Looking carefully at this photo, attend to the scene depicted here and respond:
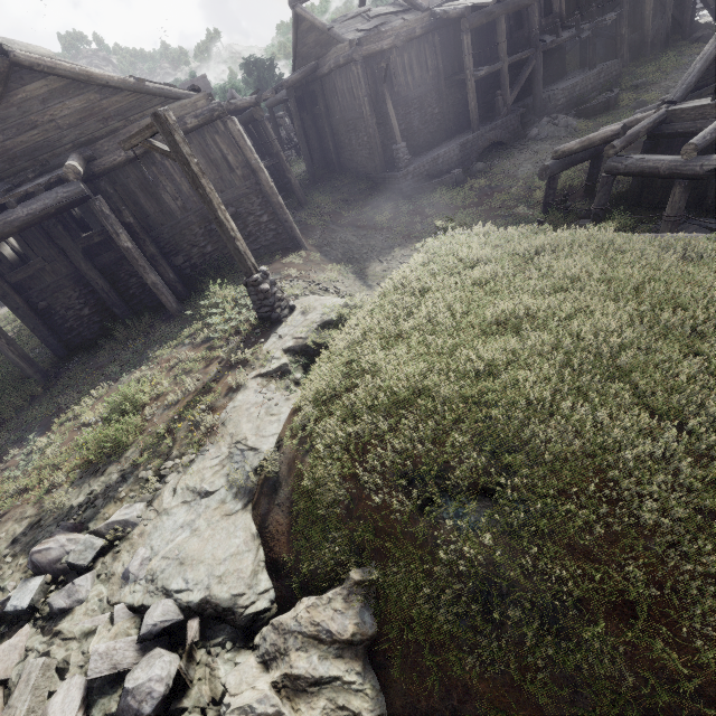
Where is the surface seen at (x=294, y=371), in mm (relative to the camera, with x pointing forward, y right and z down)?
(7816, -1380, 305)

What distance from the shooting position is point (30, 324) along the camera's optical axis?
12375 millimetres

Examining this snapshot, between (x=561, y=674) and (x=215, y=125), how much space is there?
15563mm

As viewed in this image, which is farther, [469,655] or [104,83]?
[104,83]

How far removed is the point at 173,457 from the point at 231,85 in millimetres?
55090

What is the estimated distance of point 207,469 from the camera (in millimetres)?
5922

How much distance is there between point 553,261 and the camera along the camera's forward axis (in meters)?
5.70

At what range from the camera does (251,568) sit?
189 inches

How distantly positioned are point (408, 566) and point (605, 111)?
1059 inches

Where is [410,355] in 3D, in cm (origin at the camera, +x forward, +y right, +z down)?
(535, 78, -4)

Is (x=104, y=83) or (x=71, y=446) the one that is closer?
(x=71, y=446)

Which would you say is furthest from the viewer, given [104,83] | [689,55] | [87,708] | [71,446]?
[689,55]

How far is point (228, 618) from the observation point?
4508 mm

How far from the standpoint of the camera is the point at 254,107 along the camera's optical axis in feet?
54.9

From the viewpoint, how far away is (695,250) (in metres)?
5.02

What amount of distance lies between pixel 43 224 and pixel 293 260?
313 inches

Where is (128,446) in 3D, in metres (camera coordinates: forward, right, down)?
(7.02, -4.51, 1.74)

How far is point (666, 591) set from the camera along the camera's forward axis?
287cm

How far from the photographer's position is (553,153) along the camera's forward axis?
13273mm

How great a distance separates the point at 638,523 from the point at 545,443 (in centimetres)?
98

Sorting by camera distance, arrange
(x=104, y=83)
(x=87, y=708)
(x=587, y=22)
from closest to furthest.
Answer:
(x=87, y=708)
(x=104, y=83)
(x=587, y=22)

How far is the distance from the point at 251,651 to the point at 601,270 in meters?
6.91

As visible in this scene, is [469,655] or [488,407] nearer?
[469,655]
